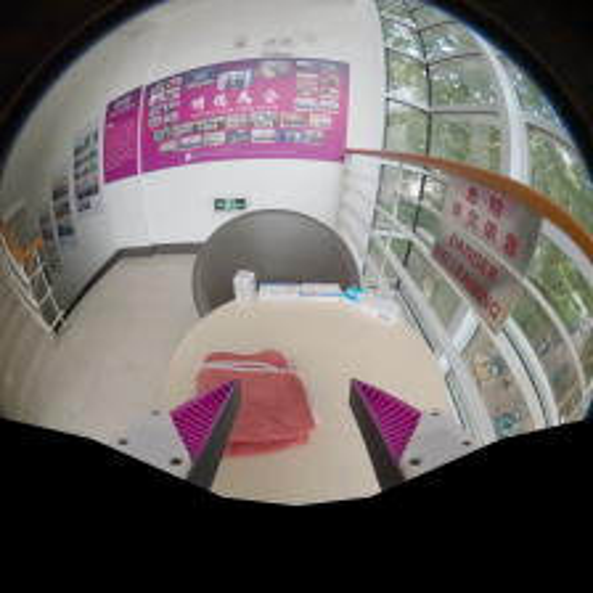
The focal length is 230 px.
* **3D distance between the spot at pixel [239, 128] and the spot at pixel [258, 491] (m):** 2.44
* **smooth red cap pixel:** Can't see any smooth red cap.
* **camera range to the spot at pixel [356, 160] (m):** 1.91
